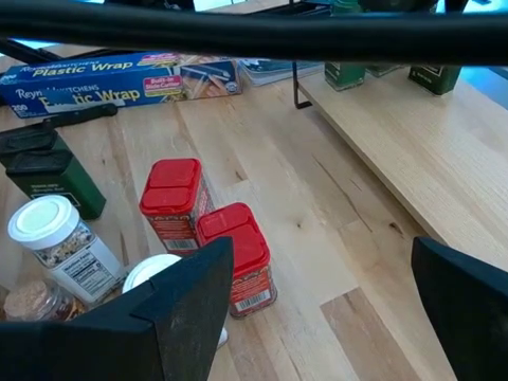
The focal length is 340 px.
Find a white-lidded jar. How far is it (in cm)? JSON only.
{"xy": [49, 229], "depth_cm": 25.2}
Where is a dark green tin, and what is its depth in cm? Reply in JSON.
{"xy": [47, 173], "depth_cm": 33.2}
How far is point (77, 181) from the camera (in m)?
0.35
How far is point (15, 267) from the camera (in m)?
0.35
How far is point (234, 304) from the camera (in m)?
0.28
